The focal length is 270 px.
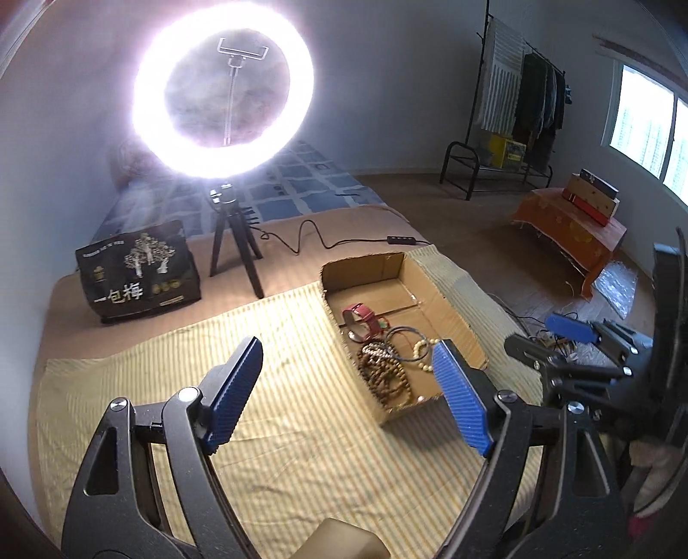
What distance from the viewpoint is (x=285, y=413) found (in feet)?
0.981

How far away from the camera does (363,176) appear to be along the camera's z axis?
1.904 m

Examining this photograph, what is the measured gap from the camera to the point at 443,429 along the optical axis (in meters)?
0.290

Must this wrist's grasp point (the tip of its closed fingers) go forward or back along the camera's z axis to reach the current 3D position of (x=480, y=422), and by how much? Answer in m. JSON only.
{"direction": "back", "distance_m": 0.065}

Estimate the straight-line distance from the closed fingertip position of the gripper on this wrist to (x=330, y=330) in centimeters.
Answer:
28.7

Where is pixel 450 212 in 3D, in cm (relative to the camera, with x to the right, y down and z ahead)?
(67.4, -37.1, 156.4)

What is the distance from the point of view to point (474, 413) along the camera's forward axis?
0.071 meters

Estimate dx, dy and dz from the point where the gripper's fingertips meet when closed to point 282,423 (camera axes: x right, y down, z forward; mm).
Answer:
(-77, 157, 158)

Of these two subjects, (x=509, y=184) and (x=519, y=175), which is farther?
(x=519, y=175)

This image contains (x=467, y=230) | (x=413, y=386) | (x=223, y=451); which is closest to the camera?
(x=223, y=451)

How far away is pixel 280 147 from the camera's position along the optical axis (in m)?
0.378

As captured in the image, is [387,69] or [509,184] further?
[509,184]

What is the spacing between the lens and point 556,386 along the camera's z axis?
0.103 m

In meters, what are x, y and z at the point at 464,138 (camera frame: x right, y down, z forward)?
(1.105, -1.216, 2.038)

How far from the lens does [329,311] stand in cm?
36.1

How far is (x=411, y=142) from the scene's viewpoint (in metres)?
1.905

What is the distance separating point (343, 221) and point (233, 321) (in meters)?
0.396

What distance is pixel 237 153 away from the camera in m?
0.338

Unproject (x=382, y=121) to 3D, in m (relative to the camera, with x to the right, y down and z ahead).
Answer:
(0.274, -1.090, 1.696)

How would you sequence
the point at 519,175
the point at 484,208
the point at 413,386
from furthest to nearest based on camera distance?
the point at 519,175 > the point at 484,208 > the point at 413,386

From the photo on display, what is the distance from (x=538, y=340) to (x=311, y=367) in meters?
0.924

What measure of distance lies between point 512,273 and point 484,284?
24.2cm

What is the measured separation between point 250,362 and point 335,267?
1.148 ft

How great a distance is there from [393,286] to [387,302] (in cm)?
4.8

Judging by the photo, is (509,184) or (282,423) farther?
(509,184)

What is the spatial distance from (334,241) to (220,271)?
262 millimetres

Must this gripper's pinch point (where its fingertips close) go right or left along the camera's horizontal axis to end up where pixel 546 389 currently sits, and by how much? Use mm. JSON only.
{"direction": "right", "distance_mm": 120}
